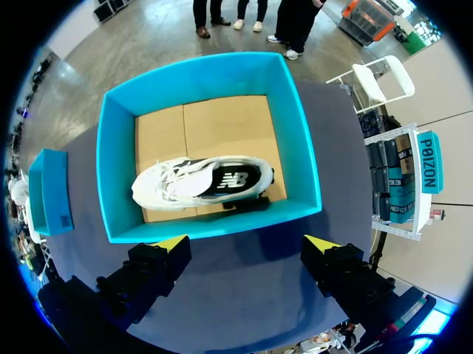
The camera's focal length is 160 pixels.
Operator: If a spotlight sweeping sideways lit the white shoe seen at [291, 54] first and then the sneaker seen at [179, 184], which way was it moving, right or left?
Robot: Left.
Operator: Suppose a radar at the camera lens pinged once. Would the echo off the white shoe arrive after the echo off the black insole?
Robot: Yes.
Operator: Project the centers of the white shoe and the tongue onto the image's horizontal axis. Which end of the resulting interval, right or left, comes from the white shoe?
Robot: Right.
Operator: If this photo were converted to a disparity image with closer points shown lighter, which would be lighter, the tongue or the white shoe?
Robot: The tongue.
